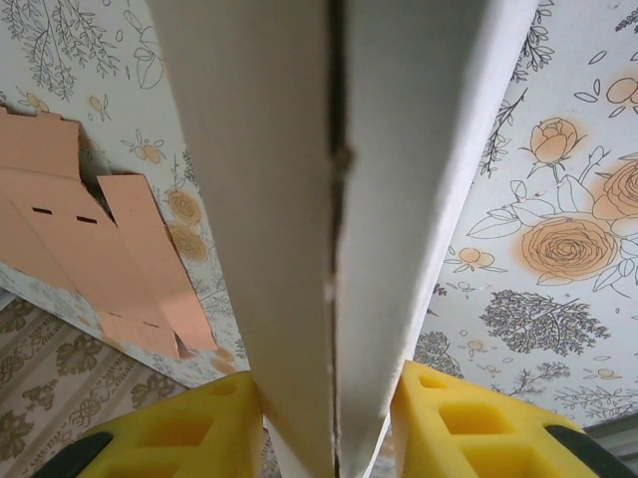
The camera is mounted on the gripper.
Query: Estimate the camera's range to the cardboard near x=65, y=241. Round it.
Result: Around 13 inches
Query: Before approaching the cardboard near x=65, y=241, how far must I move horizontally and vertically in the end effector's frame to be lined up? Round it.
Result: Left by 9 inches / down by 3 inches
